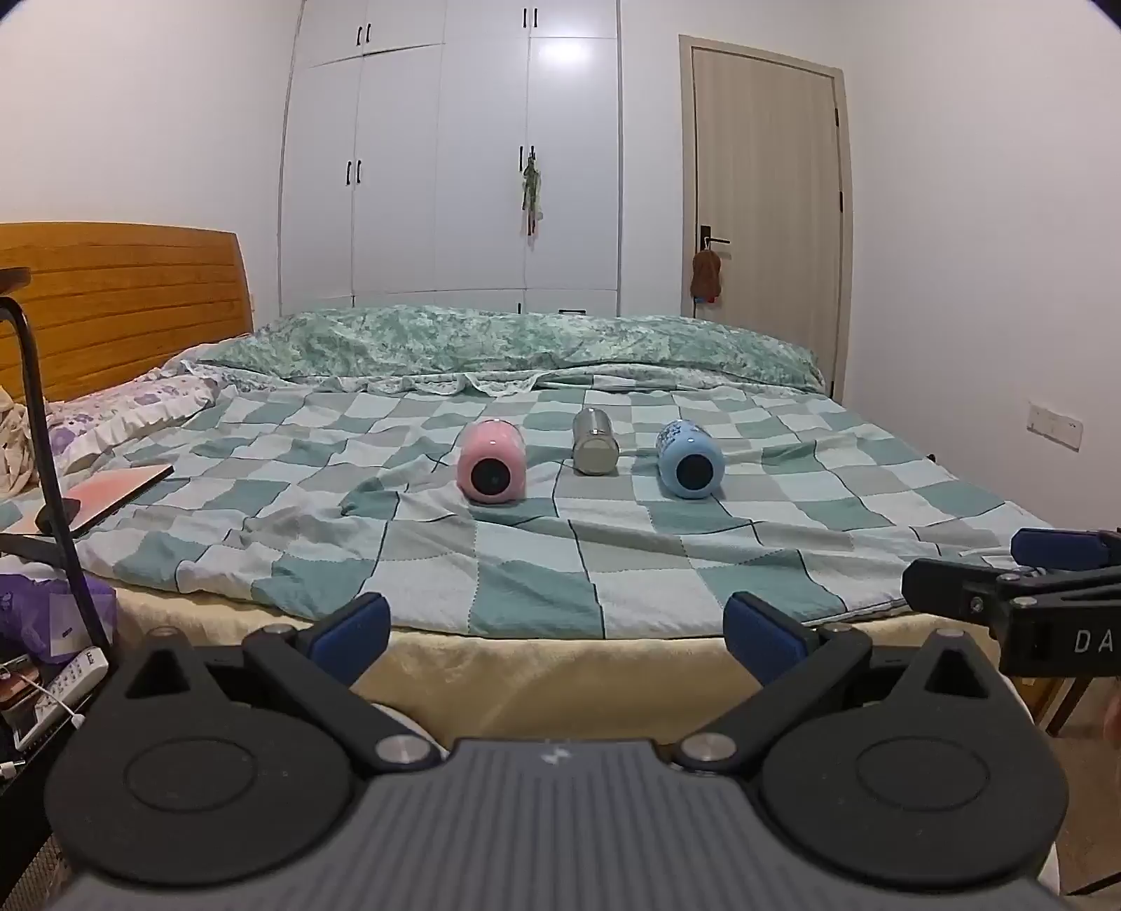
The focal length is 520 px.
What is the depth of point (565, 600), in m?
0.388
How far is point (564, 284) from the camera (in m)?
2.283
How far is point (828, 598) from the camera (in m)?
0.377
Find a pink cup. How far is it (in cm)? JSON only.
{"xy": [492, 447], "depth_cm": 58.4}
